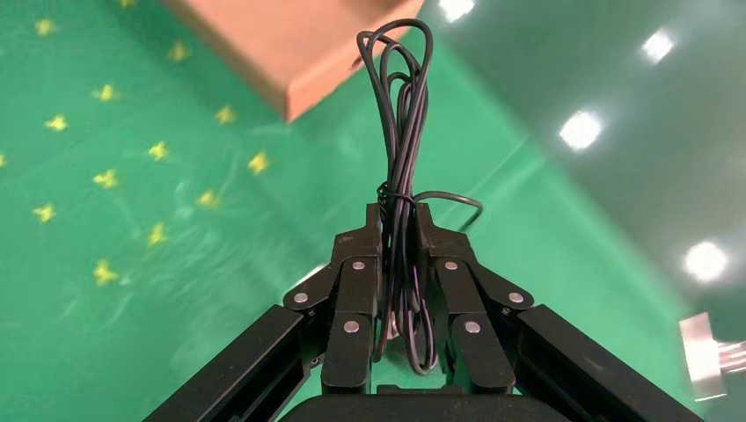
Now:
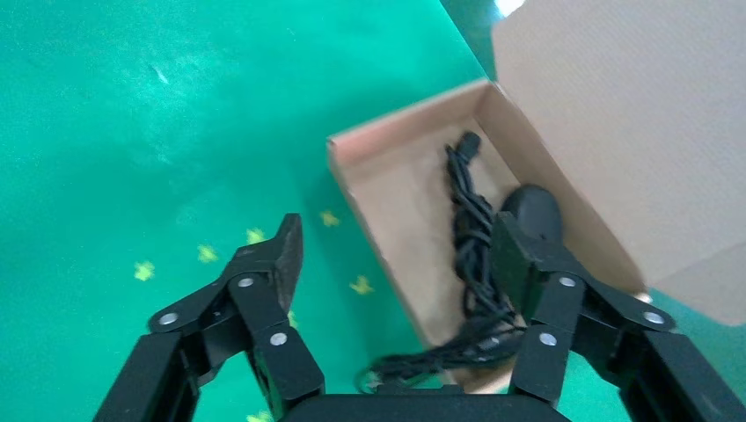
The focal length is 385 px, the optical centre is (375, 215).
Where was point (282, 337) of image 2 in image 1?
on the gripper
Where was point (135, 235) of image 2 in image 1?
out of view
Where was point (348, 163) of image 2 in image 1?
out of view
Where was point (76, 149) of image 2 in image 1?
out of view
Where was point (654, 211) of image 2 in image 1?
out of view
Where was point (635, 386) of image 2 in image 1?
on the gripper
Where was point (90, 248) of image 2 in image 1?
out of view
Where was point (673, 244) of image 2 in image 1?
out of view
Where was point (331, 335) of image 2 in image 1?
[158, 87]
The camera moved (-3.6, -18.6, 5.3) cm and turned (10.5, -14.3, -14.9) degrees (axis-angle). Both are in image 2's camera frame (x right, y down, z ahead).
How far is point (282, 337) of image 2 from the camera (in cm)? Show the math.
In image 1: it moves with the camera, so can't triangulate
Estimated depth ≈ 8.7 cm
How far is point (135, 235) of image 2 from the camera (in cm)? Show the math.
In image 1: out of view, so can't triangulate
Estimated depth ≈ 34.1 cm
